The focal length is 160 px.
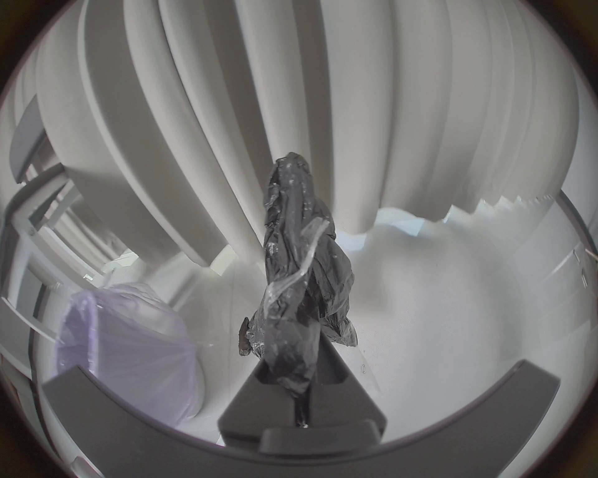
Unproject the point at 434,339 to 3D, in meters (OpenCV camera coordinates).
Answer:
(0.261, 0.193, 0.222)

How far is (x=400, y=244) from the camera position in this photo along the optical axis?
1.240 feet

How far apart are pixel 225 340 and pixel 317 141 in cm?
43.8

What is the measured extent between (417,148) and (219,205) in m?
0.411

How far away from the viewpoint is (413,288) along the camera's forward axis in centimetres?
30.1

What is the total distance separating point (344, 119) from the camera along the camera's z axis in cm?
22.0

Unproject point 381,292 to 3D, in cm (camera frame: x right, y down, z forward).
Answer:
(17.6, 11.2, 31.2)

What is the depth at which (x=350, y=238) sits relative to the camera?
415mm

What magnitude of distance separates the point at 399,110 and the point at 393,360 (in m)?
0.455

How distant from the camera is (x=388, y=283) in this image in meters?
0.322

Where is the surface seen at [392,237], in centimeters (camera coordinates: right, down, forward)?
(25.1, -0.7, 39.7)

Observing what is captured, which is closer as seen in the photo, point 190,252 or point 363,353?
point 363,353

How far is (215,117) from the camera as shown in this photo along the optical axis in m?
0.153

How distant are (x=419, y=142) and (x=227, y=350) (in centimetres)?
58.9

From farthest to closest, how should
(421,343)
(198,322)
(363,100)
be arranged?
(198,322) → (421,343) → (363,100)

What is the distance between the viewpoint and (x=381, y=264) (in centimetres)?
35.4

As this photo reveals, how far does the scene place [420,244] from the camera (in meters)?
0.365

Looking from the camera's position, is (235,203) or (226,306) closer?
(235,203)

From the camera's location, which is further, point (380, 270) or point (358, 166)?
point (380, 270)

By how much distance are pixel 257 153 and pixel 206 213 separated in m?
0.197

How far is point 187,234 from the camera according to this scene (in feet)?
1.025

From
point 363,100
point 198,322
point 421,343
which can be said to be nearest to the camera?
point 363,100

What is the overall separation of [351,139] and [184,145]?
257mm
